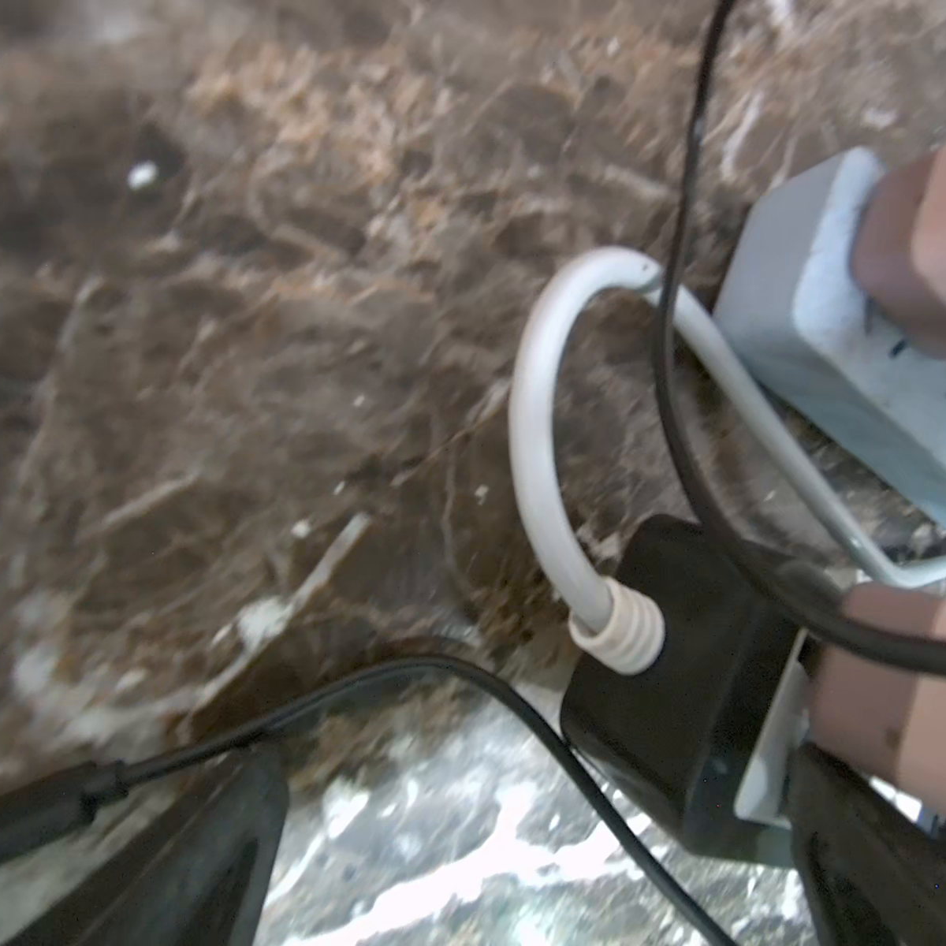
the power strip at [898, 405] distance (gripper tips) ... 11.6 centimeters
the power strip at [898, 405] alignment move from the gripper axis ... right by 9.0 centimeters, up by 4.4 centimeters
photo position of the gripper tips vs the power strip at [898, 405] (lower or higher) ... lower
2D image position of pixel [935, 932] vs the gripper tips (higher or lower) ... lower
